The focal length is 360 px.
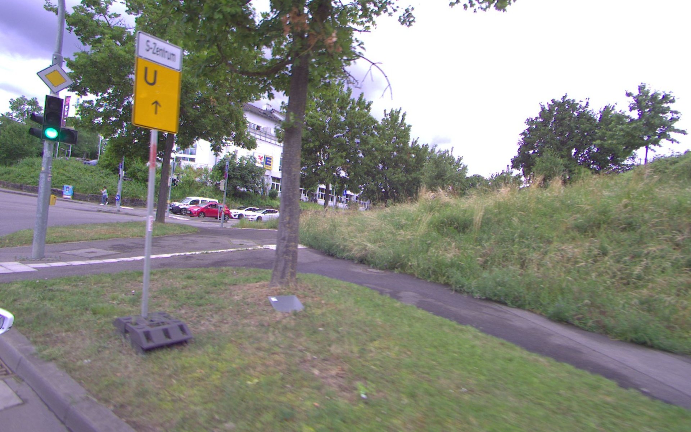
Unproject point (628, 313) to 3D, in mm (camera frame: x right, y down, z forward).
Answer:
(4406, 1321, 5567)

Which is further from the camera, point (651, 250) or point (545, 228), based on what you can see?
point (545, 228)

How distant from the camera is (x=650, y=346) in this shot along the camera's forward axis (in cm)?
512

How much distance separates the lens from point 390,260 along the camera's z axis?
9.79 m

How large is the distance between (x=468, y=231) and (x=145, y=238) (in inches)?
405

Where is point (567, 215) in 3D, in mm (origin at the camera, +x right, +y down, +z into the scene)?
(6096, -282, 9803)

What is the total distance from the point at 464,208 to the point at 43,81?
454 inches

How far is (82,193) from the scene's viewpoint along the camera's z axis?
107ft

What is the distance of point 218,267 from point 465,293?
5414 mm

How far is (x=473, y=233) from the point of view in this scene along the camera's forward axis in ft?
34.6

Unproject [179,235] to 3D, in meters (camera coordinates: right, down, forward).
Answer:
(-6.34, 0.34, 13.45)

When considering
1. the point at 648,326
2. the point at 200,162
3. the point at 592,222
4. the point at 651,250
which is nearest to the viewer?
the point at 648,326

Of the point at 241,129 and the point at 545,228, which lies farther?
the point at 241,129

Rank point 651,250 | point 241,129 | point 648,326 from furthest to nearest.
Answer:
point 241,129 → point 651,250 → point 648,326

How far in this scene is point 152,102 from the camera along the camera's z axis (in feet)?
11.1

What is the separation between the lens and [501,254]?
934 centimetres

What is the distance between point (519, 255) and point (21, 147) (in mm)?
45583

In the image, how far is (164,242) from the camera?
35.0 ft

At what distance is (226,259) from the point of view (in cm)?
883

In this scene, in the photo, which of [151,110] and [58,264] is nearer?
[151,110]

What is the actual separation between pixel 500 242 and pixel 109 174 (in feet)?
127

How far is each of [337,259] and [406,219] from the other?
12.2ft

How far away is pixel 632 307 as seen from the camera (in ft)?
19.8
